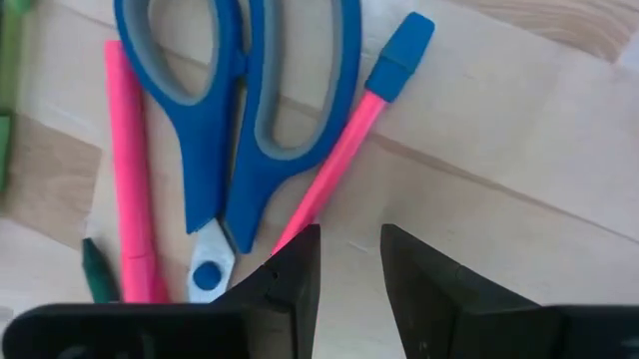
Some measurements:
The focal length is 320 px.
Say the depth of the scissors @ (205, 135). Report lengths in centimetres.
It's roughly 10.6 centimetres from the lens.
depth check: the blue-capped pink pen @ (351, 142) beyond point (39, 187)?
no
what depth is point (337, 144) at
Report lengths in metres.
It's about 0.103 metres away.
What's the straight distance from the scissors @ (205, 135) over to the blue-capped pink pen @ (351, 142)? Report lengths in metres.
Approximately 0.048 metres.
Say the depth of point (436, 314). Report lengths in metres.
The camera is 0.066 metres from point (436, 314).
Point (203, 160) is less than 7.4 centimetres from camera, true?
no
